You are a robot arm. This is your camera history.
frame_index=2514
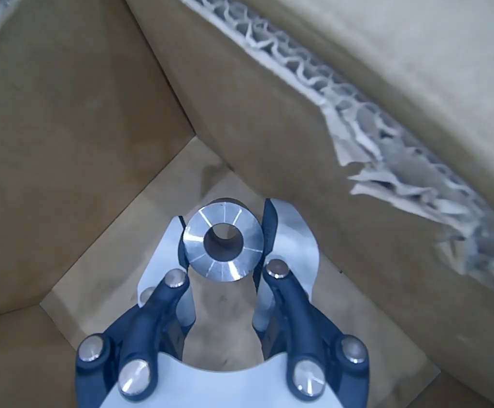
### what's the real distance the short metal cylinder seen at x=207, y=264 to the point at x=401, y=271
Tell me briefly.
Roughly 82 mm.

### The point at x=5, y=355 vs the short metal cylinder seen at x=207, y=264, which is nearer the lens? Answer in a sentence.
The closer one is the short metal cylinder seen at x=207, y=264.

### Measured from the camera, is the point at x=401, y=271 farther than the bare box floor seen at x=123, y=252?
nope

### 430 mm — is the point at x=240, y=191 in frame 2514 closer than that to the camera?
yep

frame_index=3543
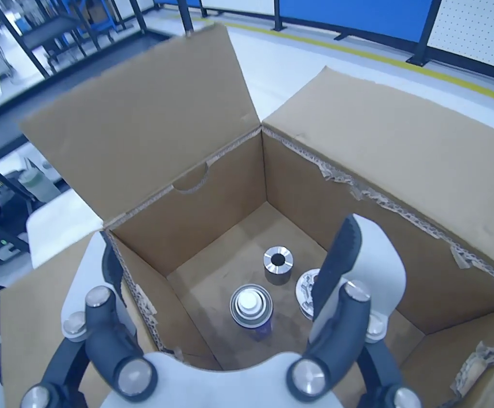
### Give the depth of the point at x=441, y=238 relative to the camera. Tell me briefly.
Somewhere near 190 mm.

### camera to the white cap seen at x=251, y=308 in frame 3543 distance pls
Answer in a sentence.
The depth is 212 mm.

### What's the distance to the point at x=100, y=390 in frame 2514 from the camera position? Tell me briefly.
Roughly 56 mm.

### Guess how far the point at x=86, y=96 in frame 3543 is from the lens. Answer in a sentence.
It's about 204 mm away.

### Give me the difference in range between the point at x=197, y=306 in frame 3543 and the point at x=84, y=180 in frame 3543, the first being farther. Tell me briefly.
105 mm farther.

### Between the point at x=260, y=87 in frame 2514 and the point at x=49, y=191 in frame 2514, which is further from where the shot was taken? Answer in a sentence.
It's the point at x=49, y=191 in frame 2514.

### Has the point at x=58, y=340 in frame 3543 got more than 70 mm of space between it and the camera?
yep

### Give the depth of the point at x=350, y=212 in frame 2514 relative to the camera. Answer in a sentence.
It's about 92 mm away.

